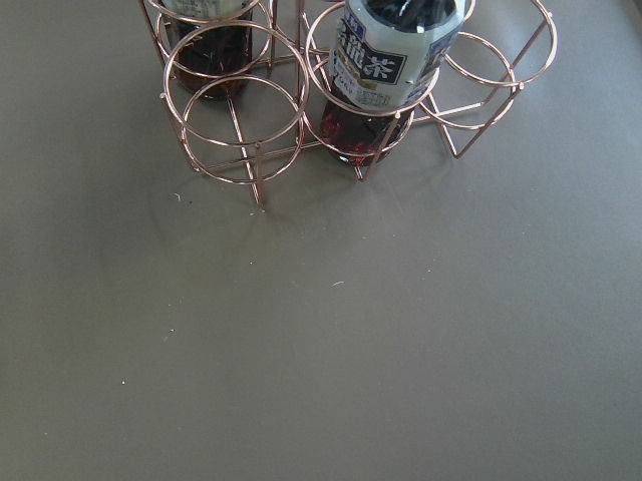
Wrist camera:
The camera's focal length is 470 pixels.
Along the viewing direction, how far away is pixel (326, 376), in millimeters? 350 millimeters, roughly.
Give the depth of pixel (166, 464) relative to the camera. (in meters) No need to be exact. It's about 0.32 meters away.
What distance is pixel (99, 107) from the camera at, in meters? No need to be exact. About 0.38 meters from the camera.
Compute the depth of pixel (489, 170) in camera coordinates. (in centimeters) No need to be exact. 41 centimeters, roughly.
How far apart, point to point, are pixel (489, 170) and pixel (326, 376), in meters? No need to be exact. roughly 0.23 meters
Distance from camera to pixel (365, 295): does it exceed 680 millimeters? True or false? false
